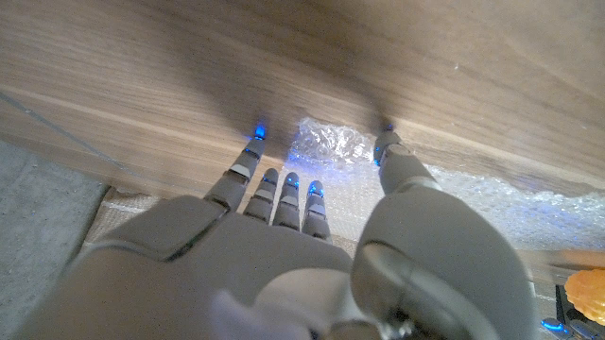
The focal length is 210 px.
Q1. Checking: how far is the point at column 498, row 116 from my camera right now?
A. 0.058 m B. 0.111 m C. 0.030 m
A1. B. 0.111 m

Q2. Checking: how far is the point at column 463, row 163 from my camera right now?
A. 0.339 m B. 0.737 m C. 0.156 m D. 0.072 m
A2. C. 0.156 m

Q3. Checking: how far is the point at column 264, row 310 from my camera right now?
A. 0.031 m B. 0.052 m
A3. B. 0.052 m

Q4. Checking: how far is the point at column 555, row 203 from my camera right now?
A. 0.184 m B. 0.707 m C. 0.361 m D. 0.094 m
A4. A. 0.184 m

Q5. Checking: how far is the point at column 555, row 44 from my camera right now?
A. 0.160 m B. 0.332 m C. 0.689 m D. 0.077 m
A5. D. 0.077 m

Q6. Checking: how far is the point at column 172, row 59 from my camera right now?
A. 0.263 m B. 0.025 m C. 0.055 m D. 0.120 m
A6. D. 0.120 m

